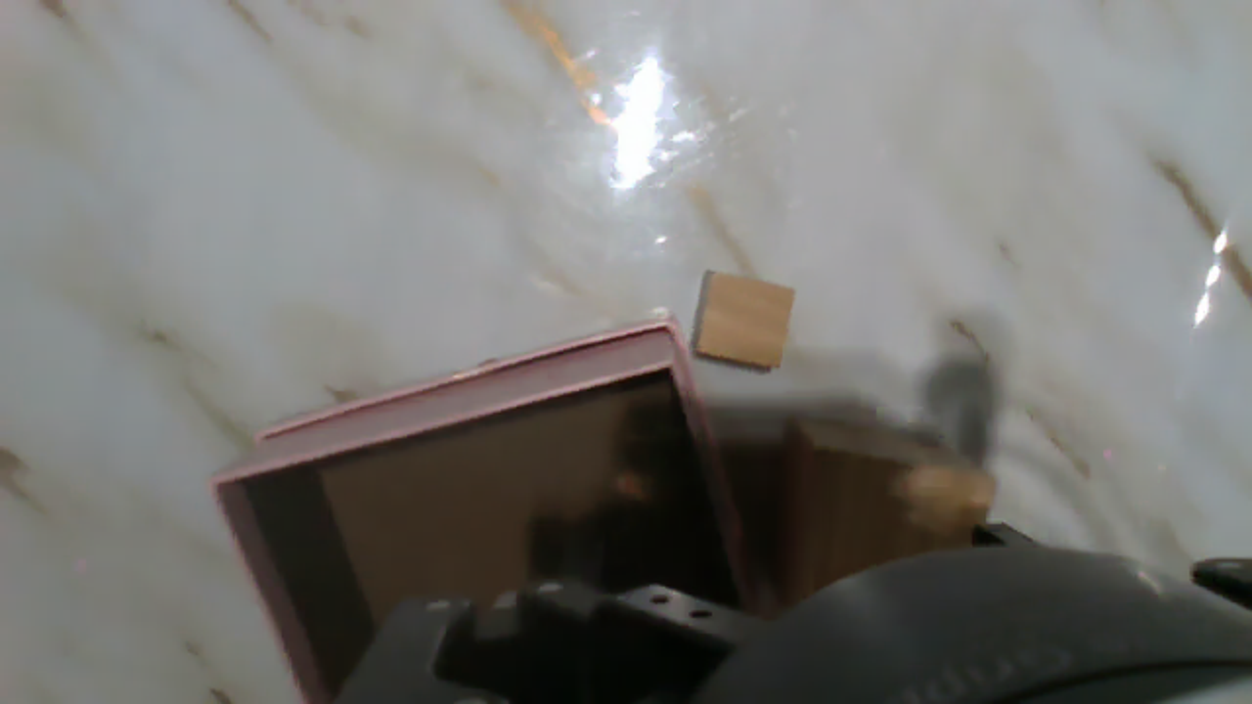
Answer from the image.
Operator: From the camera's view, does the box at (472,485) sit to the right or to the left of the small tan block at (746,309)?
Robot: left
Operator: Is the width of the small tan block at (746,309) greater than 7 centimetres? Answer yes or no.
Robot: no
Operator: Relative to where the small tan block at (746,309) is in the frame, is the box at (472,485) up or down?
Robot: down
